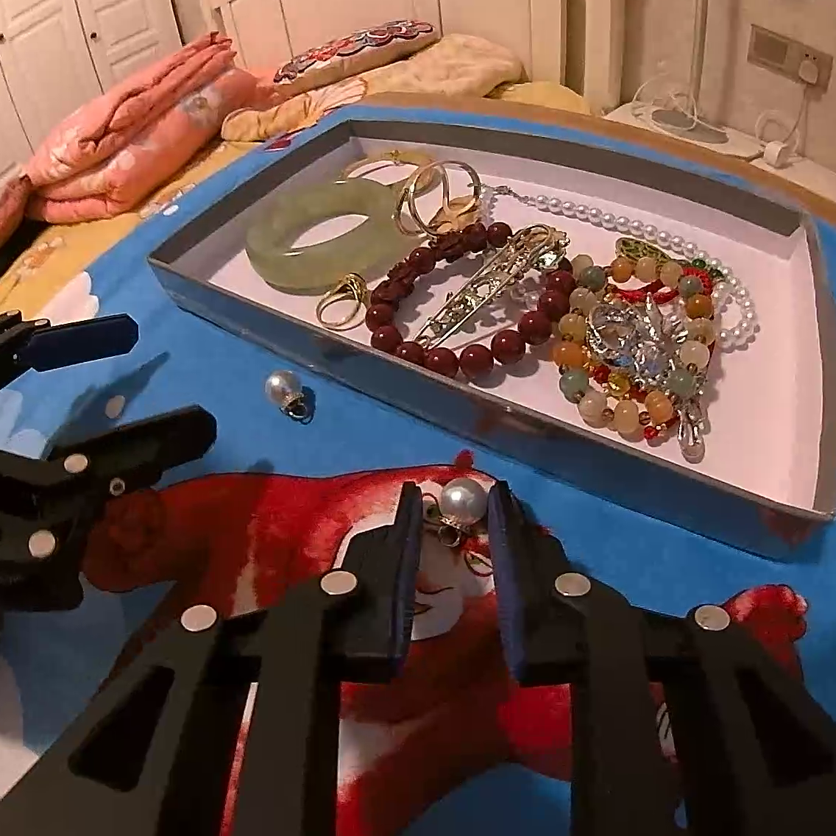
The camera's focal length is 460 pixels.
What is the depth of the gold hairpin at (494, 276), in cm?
18.0
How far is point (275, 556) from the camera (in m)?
0.125
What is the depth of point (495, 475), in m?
0.137
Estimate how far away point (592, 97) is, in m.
0.813
